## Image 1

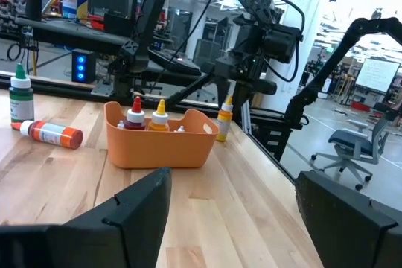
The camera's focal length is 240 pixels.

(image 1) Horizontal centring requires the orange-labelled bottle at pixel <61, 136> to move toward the right.
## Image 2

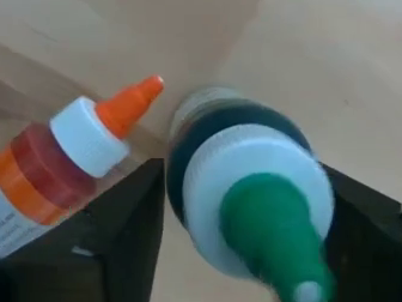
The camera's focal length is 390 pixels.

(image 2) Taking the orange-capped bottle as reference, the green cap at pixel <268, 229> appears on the right side in the photo.
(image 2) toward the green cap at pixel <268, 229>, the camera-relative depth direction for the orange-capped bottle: closer
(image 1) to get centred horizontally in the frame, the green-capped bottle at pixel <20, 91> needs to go right.
